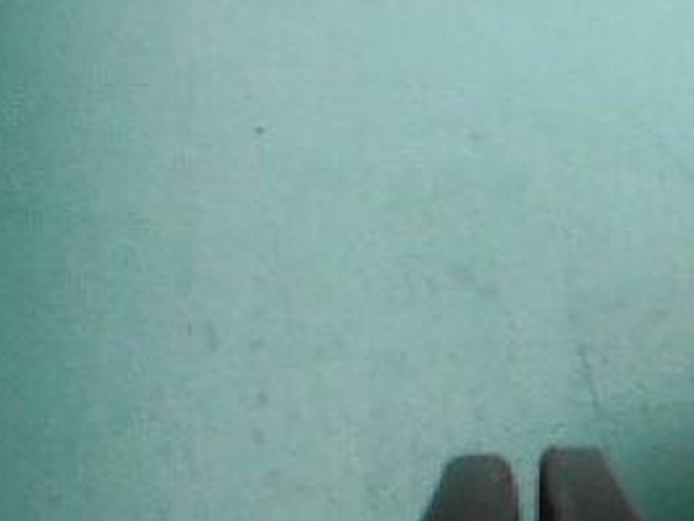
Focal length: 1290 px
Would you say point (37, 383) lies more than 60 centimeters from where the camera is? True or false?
False.
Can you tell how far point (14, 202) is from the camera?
0.355 meters.
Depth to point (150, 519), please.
0.322 meters.
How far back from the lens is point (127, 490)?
0.325 meters.
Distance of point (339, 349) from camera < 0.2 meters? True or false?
False.
